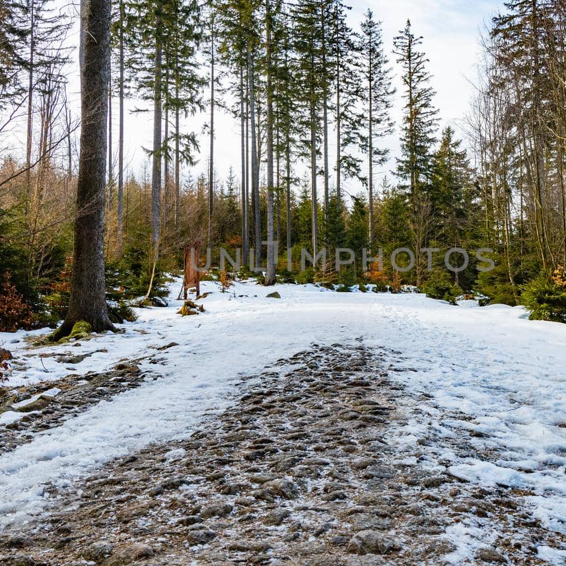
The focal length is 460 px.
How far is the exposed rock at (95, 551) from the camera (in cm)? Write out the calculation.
Edge pixels: (84, 557), (112, 544)
Physical span: about 12.6 cm
Span in the image = sqrt((112 - 84)^2 + (557 - 544)^2) = 31 px
Depth = focal length * physical span / span in the image = 460 * 12.6 / 31 = 187.0 cm
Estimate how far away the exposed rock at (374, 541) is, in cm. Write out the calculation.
Edge pixels: (348, 545), (398, 544)
Physical span: about 20.0 cm
Span in the image = sqrt((398 - 348)^2 + (545 - 544)^2) = 50 px
Depth = focal length * physical span / span in the image = 460 * 20.0 / 50 = 184.0 cm
